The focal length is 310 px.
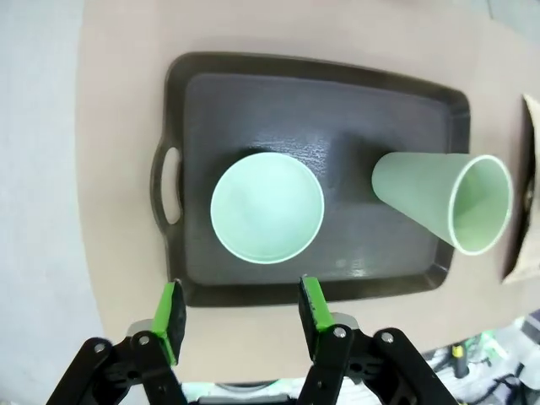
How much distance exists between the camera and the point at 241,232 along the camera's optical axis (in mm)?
340

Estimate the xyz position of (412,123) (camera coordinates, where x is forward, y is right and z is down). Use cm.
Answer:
(35.9, 19.5, -11.2)

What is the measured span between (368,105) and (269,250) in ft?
0.695

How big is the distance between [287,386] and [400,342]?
616 mm

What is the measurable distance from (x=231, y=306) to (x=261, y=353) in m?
0.114

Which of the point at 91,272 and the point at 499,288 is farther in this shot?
the point at 499,288

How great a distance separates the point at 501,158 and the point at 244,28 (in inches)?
17.57

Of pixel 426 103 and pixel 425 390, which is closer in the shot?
pixel 425 390

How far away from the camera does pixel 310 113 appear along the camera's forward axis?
341mm

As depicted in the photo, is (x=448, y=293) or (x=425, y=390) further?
(x=448, y=293)

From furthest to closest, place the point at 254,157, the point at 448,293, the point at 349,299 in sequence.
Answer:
1. the point at 448,293
2. the point at 349,299
3. the point at 254,157

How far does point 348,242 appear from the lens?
15.19 inches

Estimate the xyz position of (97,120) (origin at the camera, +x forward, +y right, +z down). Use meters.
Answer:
(0.315, -0.195, -0.104)

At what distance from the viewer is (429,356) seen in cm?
65.6

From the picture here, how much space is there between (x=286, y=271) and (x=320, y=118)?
193mm

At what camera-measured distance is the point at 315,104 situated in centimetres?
33.9

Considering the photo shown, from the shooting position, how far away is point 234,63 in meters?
0.306

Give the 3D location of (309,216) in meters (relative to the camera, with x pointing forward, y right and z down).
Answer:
(0.330, 0.050, 0.008)

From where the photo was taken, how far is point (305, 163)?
354mm

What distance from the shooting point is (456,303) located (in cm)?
45.3

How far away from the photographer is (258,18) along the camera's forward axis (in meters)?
0.310

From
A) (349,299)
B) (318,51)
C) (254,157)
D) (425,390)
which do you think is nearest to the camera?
(425,390)

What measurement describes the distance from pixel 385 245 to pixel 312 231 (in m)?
0.140
